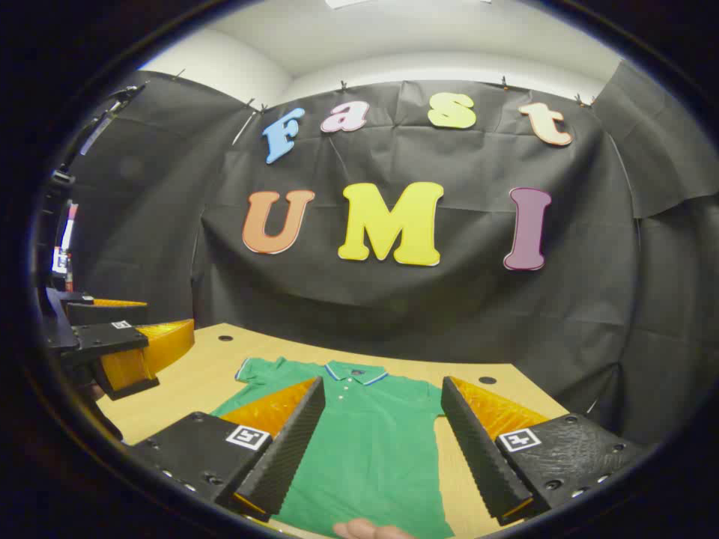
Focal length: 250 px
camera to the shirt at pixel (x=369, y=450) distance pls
290 millimetres

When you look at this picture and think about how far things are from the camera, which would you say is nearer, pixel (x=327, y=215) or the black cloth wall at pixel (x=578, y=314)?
the black cloth wall at pixel (x=578, y=314)

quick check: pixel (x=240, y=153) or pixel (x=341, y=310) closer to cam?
pixel (x=341, y=310)

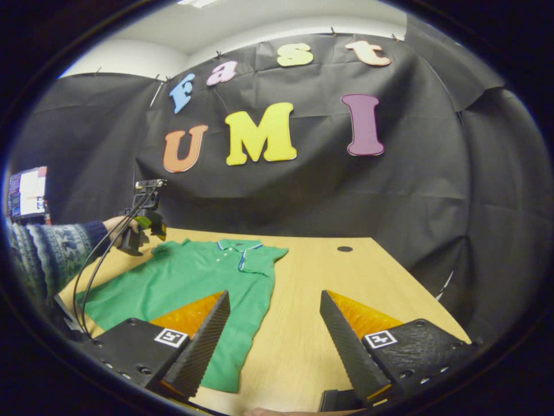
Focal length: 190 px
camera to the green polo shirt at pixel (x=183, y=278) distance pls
387 millimetres

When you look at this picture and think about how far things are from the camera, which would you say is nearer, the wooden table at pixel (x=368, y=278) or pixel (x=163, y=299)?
pixel (x=163, y=299)

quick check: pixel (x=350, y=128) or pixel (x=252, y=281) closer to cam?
pixel (x=252, y=281)

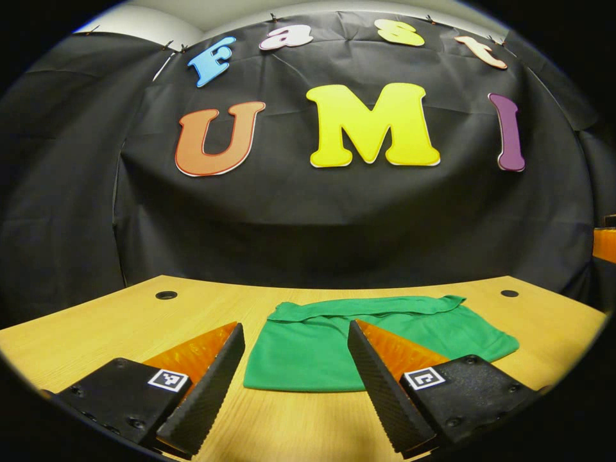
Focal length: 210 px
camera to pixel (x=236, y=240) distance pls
501 millimetres

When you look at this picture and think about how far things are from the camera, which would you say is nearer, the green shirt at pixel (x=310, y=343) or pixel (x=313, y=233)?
the green shirt at pixel (x=310, y=343)

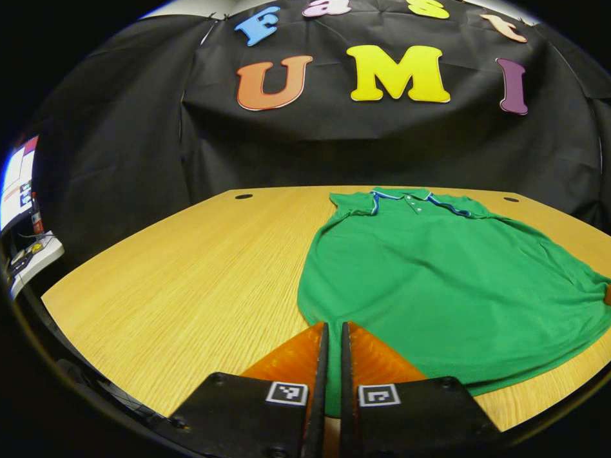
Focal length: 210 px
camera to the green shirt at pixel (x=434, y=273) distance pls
182 millimetres

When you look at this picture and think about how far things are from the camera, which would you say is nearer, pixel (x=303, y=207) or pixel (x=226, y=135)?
pixel (x=303, y=207)

